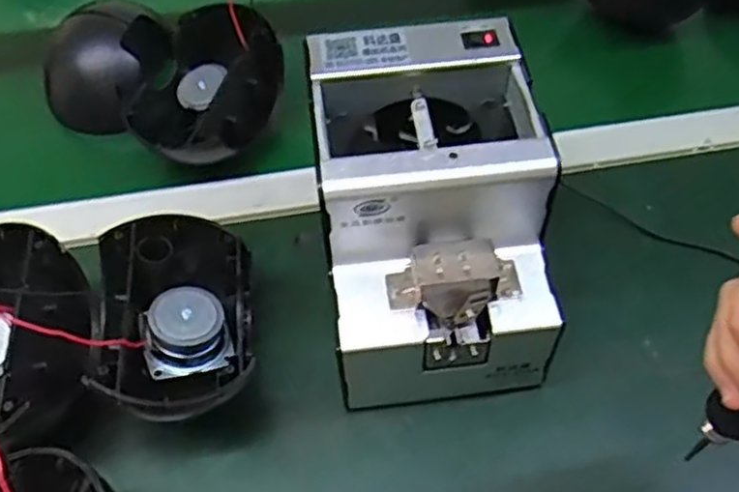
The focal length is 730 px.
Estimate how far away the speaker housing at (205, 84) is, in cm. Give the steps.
Opposite edges: (254, 8), (169, 160)
Actual span ≈ 13.1 cm
Span in the image = √((254 − 169)² + (160 − 8)²) = 174 px
Depth = focal length × actual span ÷ span in the image = 730 × 13.1 ÷ 174 = 55.0 cm
